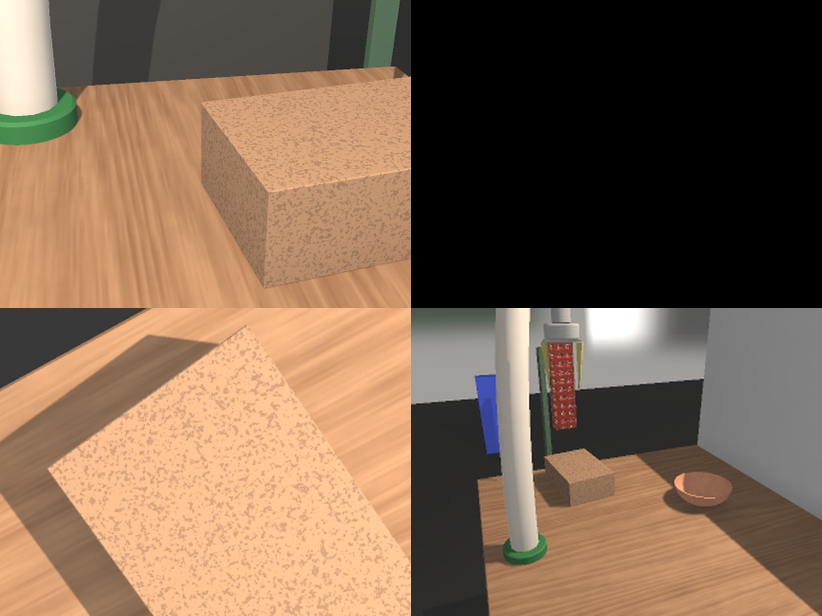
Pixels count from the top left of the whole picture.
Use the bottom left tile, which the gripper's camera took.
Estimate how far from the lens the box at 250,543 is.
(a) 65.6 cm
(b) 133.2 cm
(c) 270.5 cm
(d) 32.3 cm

d

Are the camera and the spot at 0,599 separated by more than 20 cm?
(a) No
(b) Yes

b

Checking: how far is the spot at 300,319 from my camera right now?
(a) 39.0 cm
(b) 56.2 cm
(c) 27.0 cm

a

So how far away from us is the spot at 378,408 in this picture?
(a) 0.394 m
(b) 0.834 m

a

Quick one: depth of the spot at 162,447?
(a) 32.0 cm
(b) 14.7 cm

a

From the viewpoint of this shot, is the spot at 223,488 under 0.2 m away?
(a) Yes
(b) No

b

